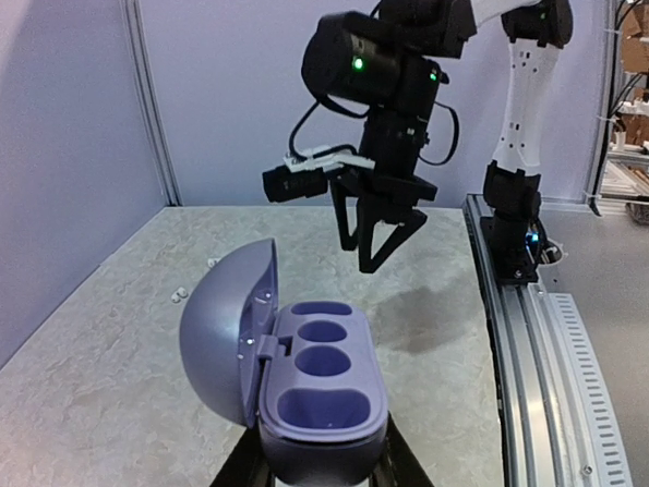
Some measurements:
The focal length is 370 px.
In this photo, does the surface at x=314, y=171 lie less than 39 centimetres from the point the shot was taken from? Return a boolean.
True

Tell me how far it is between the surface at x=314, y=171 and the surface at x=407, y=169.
8.5 centimetres.

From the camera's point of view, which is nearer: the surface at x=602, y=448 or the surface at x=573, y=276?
The surface at x=602, y=448.

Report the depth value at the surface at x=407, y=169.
32.3 centimetres.

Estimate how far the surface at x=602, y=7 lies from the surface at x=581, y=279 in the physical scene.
53.1 centimetres.

